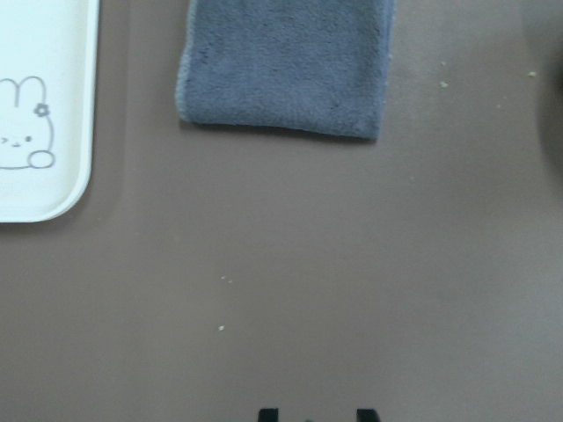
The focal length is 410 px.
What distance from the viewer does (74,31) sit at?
0.275 meters

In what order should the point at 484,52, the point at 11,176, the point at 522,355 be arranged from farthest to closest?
1. the point at 11,176
2. the point at 484,52
3. the point at 522,355

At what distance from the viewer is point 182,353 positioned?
24.1cm

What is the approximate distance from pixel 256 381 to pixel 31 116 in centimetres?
22.4

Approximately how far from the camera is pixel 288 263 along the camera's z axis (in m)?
0.241

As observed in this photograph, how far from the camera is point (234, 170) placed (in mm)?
251

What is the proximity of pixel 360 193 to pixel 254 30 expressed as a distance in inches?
4.70

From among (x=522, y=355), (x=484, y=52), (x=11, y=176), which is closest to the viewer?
(x=522, y=355)

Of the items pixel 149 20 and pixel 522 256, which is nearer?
pixel 522 256

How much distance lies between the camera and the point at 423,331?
0.746 feet

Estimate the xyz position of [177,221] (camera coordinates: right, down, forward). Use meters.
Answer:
(-0.065, 0.007, 0.252)

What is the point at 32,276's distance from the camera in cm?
25.8

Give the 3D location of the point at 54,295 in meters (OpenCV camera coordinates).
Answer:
(-0.143, 0.054, 0.255)

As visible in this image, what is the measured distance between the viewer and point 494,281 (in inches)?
8.91

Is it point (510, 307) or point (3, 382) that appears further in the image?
point (3, 382)

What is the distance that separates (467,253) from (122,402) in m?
0.219

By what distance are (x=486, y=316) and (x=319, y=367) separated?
0.317 ft

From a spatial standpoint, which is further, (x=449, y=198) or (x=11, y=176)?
(x=11, y=176)

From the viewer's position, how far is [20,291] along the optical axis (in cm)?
25.8

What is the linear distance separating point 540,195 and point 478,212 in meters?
0.036

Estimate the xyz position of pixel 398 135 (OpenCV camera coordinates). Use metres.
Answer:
(0.069, -0.044, 0.243)

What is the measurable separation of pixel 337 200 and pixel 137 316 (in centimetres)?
14.0

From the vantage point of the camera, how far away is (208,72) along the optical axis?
0.809 ft
